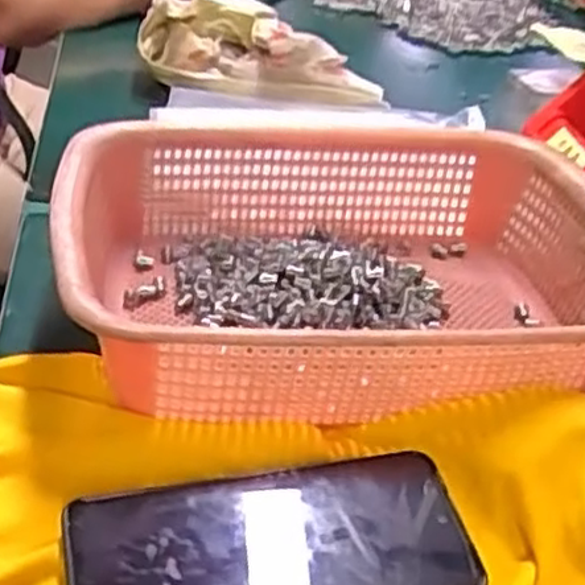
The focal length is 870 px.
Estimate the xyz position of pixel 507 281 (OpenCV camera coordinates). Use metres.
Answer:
(0.130, -0.003, 0.548)

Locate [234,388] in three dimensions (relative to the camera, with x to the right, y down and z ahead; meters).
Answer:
(-0.027, 0.044, 0.391)

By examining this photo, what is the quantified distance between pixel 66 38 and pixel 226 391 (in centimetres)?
60.0

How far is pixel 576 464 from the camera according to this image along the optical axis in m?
0.365

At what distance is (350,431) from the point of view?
1.373ft

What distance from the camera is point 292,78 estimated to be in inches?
30.44

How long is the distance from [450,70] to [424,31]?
0.310 feet

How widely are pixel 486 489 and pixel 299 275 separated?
0.568ft

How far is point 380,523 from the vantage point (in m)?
0.354

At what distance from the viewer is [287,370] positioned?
38.7cm

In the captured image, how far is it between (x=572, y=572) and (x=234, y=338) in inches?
6.55

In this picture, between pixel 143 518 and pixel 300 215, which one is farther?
pixel 300 215

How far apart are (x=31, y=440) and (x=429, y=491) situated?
0.595ft

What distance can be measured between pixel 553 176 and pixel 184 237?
222mm

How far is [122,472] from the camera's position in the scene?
378 millimetres

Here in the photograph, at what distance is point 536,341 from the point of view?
390 mm

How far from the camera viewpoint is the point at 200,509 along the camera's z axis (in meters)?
0.350

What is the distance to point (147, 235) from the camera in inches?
21.44

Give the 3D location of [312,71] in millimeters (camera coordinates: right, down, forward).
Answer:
(14, -177, 768)
